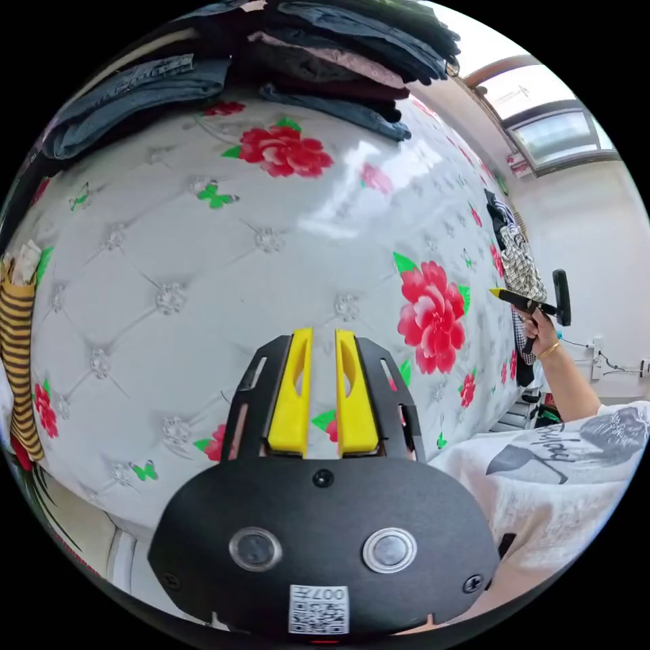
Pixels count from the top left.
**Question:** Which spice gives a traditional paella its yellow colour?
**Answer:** Saffron

**Question:** I'd like the distance from the camera to the white quilted mattress cover at pixel <203, 269>.
**Answer:** 0.174 m

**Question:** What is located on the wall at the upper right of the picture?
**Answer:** It is a window.

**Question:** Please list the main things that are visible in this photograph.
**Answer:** Gripper, floral cover, folded clothes, window, person's arm, wall outlet

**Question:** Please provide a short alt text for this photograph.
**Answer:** A fisheye view shows a black and yellow gripper over a flower-patterned surface with folded clothes around its edges.

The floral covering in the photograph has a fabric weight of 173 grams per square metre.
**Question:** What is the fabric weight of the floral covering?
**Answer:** 173 grams per square metre

